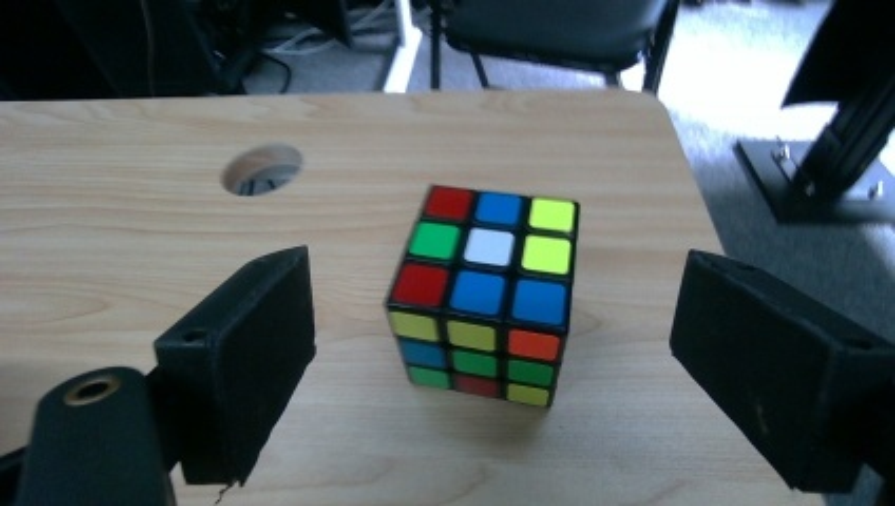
Looking at the picture, what's the actual width of the scrambled colour cube, in centimeters? Just the number. 5.4
Estimate the camera's range to the scrambled colour cube. Report lengths in centimeters. Just the number. 14.0
